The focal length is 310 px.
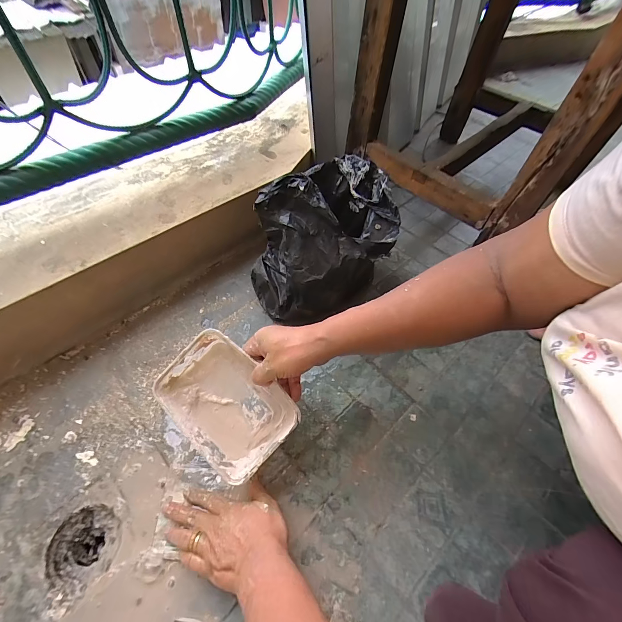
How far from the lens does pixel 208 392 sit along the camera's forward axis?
0.413 meters

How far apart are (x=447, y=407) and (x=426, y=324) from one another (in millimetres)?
227

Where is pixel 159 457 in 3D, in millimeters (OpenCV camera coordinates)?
(-211, 204, 431)

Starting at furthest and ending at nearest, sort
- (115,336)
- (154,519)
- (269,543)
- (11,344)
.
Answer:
1. (115,336)
2. (11,344)
3. (154,519)
4. (269,543)

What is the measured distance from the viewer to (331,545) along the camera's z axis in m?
0.382

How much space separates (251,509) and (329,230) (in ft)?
1.210

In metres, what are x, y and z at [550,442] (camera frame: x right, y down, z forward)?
(0.362, 0.198, 0.470)

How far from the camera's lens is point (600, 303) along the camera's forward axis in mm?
218

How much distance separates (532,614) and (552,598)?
0.042 ft

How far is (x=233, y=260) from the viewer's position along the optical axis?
0.655 metres

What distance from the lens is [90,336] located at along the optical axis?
0.529 metres

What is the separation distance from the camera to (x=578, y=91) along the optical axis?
0.390 meters

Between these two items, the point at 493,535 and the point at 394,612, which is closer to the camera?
the point at 394,612

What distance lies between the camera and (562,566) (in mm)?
171

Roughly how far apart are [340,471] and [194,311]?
37.2 cm

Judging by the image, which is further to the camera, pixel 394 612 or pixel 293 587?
pixel 394 612

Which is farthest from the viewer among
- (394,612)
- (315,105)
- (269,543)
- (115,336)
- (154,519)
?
(315,105)

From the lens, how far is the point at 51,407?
0.464 meters

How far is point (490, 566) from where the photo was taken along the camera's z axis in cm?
37.8

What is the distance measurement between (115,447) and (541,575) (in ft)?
1.596

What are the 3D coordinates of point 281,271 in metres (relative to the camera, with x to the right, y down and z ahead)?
(-0.051, -0.068, 0.531)

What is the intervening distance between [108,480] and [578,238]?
57.3cm

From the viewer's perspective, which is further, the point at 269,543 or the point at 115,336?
the point at 115,336
